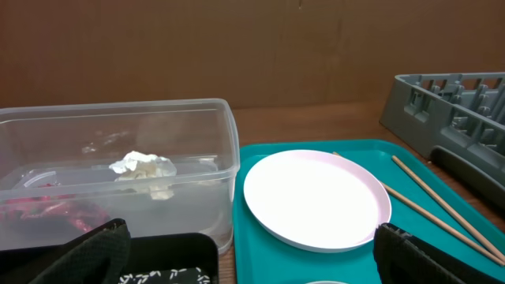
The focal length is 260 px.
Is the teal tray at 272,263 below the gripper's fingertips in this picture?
yes

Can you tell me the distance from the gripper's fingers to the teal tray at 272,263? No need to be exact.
20cm

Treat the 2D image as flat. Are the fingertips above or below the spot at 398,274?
above

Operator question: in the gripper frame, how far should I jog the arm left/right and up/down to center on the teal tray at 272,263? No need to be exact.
right 2cm, down 16cm

